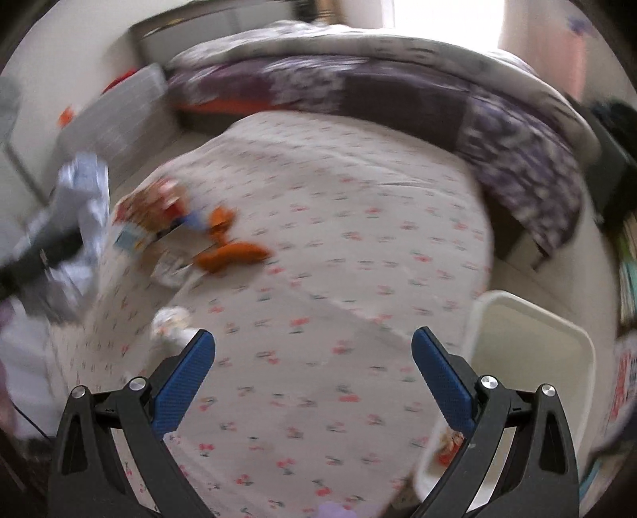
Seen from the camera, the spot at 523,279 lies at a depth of 46.6 centimetres.
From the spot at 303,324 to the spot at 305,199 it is 15.9 centimetres.
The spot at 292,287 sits 24.1 centimetres from the camera.
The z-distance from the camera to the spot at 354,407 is 17.4 centimetres.
